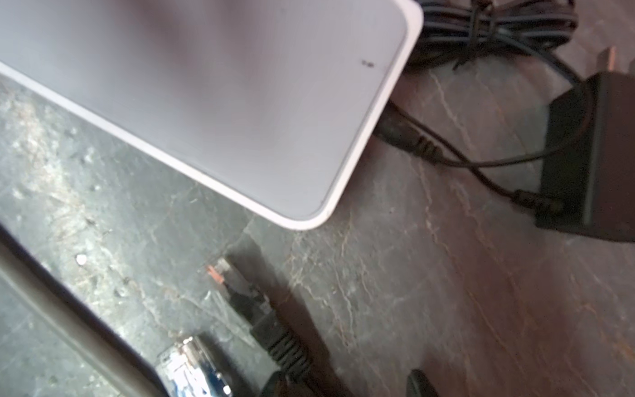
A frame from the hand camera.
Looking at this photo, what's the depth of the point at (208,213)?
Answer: 4.0 in
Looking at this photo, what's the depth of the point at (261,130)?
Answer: 3.3 in
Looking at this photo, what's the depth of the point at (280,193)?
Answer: 3.3 in
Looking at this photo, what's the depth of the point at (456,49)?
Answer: 4.3 in
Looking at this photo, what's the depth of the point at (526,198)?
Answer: 4.2 in
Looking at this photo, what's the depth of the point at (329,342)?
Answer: 4.0 in
